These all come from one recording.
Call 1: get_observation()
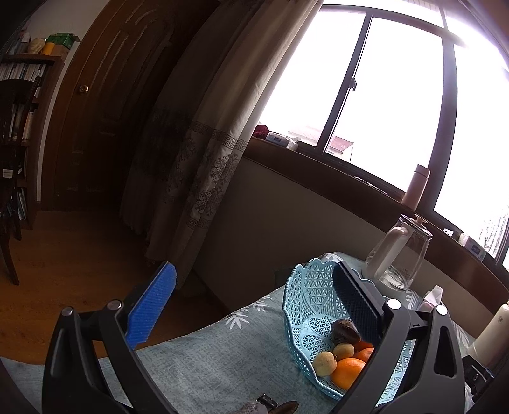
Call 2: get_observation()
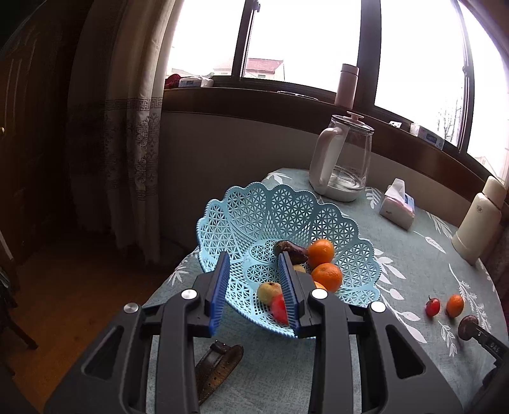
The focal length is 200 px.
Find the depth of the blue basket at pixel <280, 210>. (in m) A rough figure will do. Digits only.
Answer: 0.29
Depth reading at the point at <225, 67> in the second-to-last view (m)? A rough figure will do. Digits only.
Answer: 0.81
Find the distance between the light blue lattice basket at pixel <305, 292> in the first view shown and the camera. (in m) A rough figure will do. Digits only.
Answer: 0.23
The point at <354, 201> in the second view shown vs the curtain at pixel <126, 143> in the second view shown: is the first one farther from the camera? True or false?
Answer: False.
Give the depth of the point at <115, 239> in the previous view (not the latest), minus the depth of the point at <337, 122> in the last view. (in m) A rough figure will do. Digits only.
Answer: 0.77
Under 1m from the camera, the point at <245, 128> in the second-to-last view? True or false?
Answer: True.
